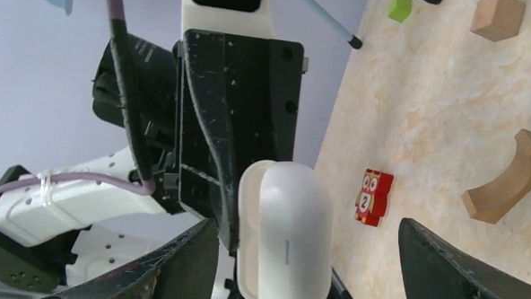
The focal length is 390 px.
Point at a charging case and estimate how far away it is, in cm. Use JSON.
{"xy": [283, 196], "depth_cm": 14.7}
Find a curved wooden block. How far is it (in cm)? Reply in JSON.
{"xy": [489, 200], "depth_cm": 30.6}
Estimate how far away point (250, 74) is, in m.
0.230
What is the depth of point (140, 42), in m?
0.286
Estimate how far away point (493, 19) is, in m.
0.336
